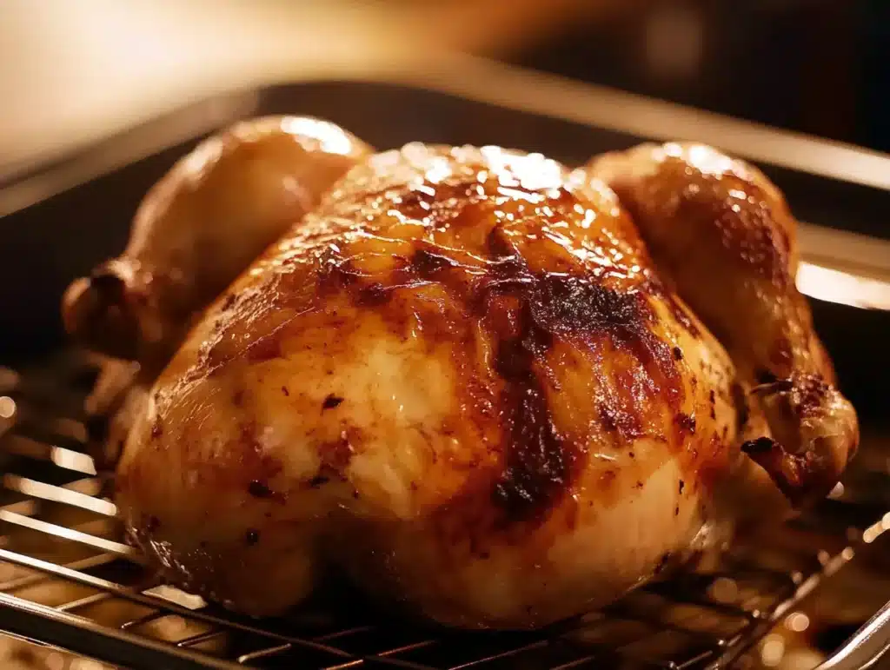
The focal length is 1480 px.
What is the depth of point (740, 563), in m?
0.40
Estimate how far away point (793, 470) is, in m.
0.35
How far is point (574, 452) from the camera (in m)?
0.33
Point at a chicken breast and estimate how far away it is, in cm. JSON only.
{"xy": [446, 407], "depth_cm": 33.1}
